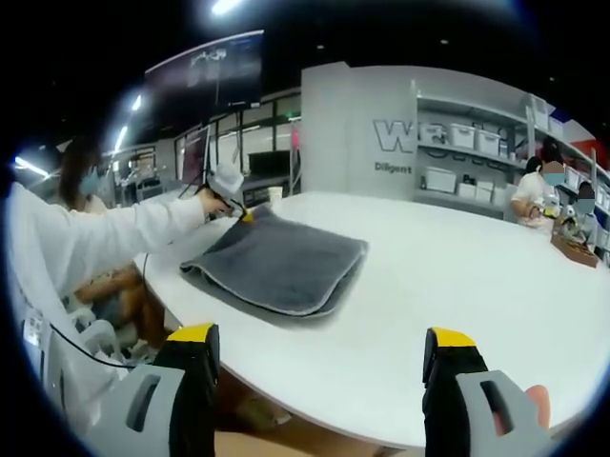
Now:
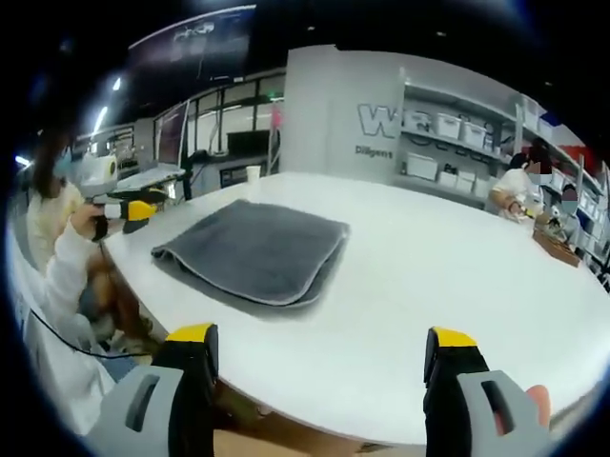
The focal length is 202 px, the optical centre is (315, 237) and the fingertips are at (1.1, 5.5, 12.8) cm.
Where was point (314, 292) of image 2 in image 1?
[331, 304]
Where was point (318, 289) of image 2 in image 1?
[336, 302]
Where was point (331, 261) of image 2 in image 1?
[349, 276]
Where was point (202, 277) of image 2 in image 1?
[227, 289]
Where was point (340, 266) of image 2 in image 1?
[358, 281]
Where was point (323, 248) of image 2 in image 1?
[341, 265]
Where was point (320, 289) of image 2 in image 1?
[337, 302]
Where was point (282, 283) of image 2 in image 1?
[301, 295]
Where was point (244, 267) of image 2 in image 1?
[266, 281]
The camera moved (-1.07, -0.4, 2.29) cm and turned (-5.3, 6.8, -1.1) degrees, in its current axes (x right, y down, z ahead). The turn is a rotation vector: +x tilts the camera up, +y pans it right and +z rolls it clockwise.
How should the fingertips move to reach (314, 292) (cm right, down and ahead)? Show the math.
Match in image 1: (331, 304)
Lens distortion: small
Without the rotation = (331, 304) rotated by (5.3, -6.8, 1.1) degrees = (306, 284)
Shift in x = 306 − 314 = -8 px, too small to triangulate
Depth ≈ 27.0 cm
Right of the camera ≈ -0.3 cm
Down from the camera ≈ 7.6 cm
From the fingertips = (right, down, depth) − fingertips = (-0.3, 7.6, 27.0) − (1.1, 5.5, 12.8) = (-1.4, 2.1, 14.2) cm
Between the fingers? no
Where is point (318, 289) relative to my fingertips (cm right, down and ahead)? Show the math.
Match in image 1: (336, 302)
Lens distortion: small
Without the rotation = (336, 302) rotated by (5.3, -6.8, 1.1) degrees = (311, 282)
Shift in x = 311 − 318 = -7 px, too small to triangulate
Depth ≈ 27.6 cm
Right of the camera ≈ 0.4 cm
Down from the camera ≈ 7.3 cm
From the fingertips = (right, down, depth) − fingertips = (0.4, 7.3, 27.6) − (1.1, 5.5, 12.8) = (-0.7, 1.8, 14.8) cm
Between the fingers? no
